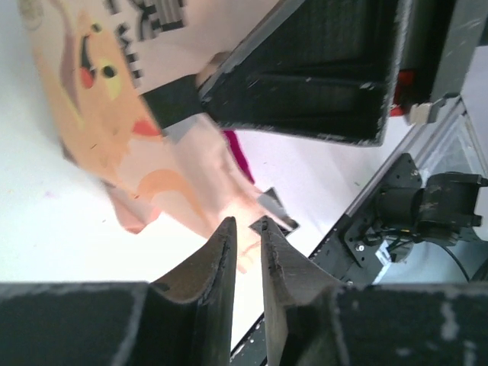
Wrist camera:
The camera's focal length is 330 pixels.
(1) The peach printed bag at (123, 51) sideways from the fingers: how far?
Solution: 5.5 centimetres to the left or so.
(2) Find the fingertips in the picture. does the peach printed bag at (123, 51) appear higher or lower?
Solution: In the picture, the peach printed bag at (123, 51) appears higher than the fingertips.
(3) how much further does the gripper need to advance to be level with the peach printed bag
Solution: Looks like 5.5 centimetres.
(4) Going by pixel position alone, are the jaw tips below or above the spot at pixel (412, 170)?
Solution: In the photo, the jaw tips are below the spot at pixel (412, 170).
